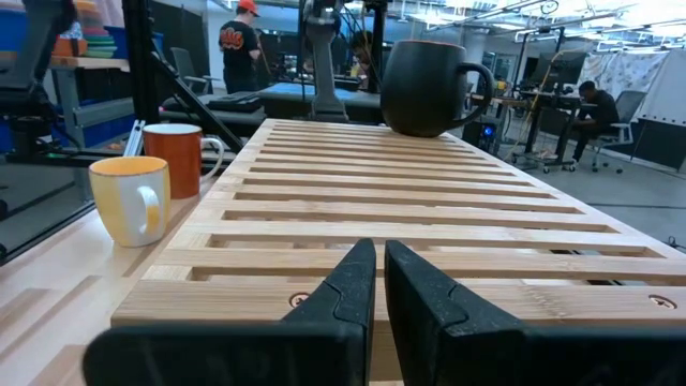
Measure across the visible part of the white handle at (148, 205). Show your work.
Real size ≈ 5.9 cm
Edge pixels: (148, 186), (150, 231)
Size in the image = √((150 - 148)² + (231 - 186)²) = 45 px
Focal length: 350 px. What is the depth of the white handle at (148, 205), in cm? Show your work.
Distance = focal length × real size / size in the image = 350 × 5.9 / 45 = 45.9 cm
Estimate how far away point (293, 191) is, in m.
0.23
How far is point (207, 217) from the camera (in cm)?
18.0
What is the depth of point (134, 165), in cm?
46.1
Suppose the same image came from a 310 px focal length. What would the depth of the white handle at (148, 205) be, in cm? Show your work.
Distance = focal length × real size / size in the image = 310 × 5.9 / 45 = 40.6 cm
